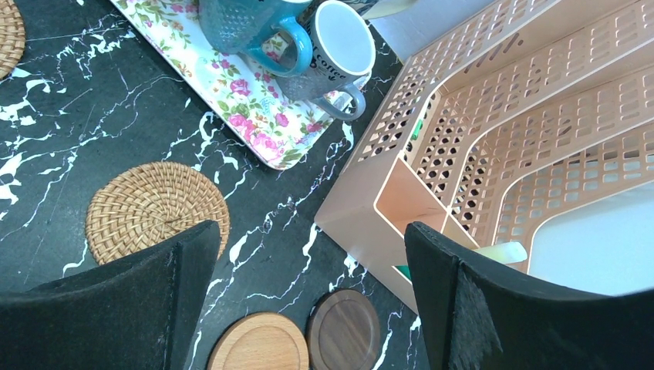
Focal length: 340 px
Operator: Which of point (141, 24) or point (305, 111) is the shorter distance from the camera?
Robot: Point (141, 24)
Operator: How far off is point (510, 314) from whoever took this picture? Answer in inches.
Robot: Around 2.6 in
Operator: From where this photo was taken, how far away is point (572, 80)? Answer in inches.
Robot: Around 13.1 in
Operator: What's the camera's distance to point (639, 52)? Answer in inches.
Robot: Around 14.8 in
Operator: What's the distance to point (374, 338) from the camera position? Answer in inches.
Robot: Around 13.7 in
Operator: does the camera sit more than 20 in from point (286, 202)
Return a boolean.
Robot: False
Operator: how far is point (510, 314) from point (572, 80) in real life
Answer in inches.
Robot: Around 14.4 in
